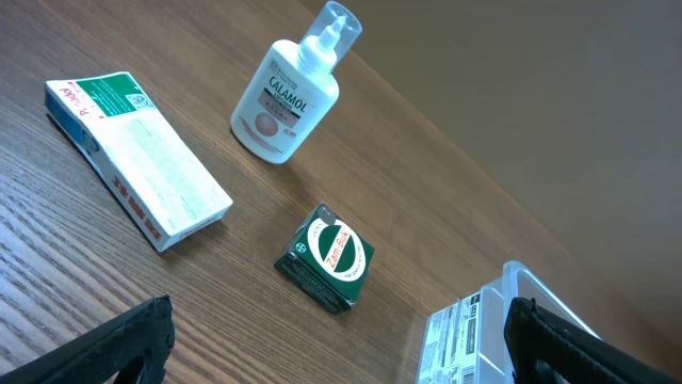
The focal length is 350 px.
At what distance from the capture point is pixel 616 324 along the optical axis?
2.018ft

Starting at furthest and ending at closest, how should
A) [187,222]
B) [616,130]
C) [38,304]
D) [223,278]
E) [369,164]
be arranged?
[616,130], [369,164], [223,278], [187,222], [38,304]

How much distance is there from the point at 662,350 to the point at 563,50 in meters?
0.64

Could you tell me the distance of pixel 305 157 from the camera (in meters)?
0.35

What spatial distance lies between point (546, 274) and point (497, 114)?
27.1 centimetres

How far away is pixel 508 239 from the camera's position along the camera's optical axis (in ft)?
1.76

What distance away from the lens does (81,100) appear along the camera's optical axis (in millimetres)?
204

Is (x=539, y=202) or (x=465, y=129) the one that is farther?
(x=539, y=202)

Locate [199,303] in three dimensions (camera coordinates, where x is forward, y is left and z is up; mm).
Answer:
(209, 86, -67)

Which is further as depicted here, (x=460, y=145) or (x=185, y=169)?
(x=460, y=145)

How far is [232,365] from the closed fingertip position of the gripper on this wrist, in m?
0.14

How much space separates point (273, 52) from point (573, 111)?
50.5 cm

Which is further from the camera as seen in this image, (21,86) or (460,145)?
(460,145)

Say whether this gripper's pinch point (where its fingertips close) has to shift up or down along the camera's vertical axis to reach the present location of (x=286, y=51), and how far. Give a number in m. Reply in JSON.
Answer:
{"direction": "up", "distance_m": 0.136}

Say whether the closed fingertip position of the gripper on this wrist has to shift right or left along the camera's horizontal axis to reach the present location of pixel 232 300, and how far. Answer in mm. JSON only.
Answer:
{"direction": "left", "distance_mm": 69}

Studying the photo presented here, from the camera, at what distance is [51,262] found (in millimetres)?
176

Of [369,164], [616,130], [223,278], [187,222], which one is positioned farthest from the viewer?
[616,130]

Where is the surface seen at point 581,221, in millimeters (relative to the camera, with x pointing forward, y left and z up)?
(643, -450, -53)

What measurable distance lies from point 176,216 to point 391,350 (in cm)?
19.3

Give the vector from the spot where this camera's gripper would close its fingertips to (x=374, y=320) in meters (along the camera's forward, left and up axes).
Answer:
(0.189, -0.028, -0.071)

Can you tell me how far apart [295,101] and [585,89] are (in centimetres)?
48.4

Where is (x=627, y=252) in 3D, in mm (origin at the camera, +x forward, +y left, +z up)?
(653, -545, -113)

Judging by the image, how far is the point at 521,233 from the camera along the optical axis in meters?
0.58

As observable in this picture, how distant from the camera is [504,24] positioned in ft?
1.63

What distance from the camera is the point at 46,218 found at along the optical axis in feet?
0.61

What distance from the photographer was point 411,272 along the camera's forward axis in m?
0.35

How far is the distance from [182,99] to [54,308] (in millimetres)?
185
